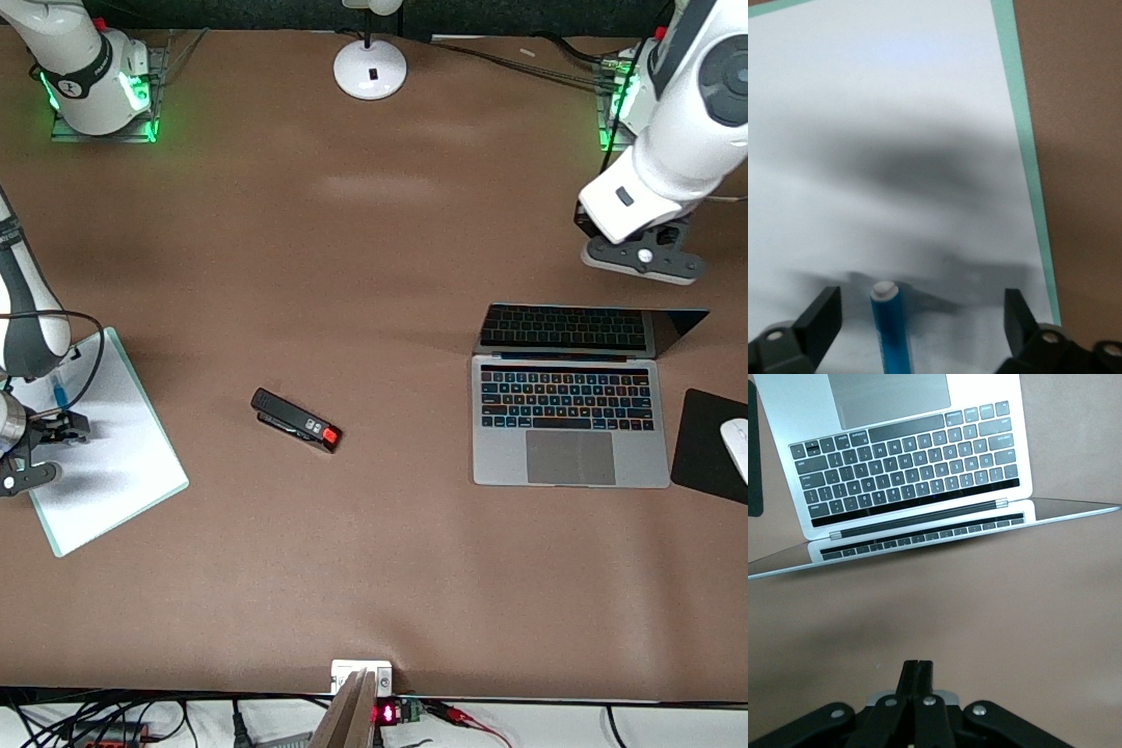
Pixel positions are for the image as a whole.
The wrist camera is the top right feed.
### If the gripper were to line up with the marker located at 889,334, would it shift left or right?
Left.

